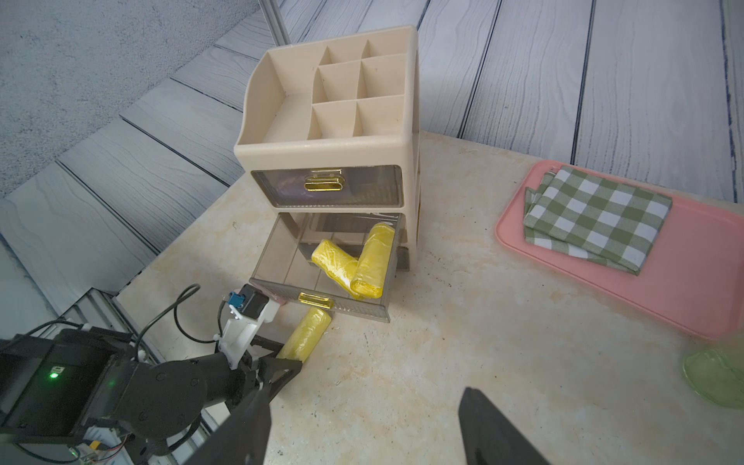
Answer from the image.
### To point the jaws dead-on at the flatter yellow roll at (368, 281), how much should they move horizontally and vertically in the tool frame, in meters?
Left: 0.001 m, down: 0.090 m

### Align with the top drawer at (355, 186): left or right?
Left

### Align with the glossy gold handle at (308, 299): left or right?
Left

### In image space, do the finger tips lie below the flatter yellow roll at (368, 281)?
Yep

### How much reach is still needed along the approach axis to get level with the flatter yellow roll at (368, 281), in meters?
Around 0.202 m

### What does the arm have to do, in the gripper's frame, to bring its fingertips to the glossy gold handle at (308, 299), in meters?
Left: 0.079 m, down: 0.122 m, forward: 0.213 m

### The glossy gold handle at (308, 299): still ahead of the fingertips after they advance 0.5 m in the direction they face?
Nope

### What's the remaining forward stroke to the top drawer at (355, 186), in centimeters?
Around 25.6 cm

